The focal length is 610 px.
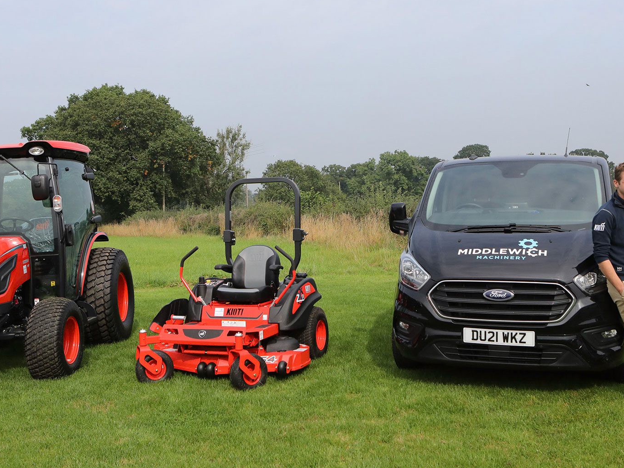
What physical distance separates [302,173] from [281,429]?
75961 mm

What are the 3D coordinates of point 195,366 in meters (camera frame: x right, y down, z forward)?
(-1.10, 1.25, 5.73)

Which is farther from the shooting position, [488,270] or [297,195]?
[297,195]

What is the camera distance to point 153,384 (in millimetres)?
5493

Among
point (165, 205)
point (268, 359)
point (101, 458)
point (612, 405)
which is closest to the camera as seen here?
point (101, 458)

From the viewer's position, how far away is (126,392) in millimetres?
5276

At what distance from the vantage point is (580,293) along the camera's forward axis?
489cm

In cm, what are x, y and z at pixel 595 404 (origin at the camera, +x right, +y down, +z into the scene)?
(215, 130, 478)

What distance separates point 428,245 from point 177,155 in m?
39.3

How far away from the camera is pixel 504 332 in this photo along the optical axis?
4.93 metres

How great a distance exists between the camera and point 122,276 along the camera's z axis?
312 inches

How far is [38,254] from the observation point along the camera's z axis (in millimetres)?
6283

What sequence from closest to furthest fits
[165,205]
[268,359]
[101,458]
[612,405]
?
1. [101,458]
2. [612,405]
3. [268,359]
4. [165,205]

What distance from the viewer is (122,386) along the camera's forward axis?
17.9 ft

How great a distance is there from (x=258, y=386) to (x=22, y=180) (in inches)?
136

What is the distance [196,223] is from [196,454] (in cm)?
3096

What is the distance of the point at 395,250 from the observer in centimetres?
1680

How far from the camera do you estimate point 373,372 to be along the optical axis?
579 centimetres

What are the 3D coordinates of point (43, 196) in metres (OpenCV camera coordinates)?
(-2.55, -0.36, 5.68)

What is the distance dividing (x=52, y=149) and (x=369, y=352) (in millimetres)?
4050

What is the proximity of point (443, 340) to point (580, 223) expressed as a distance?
1.68m

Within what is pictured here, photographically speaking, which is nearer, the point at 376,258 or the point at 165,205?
the point at 376,258

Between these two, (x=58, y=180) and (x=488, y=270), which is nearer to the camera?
(x=488, y=270)
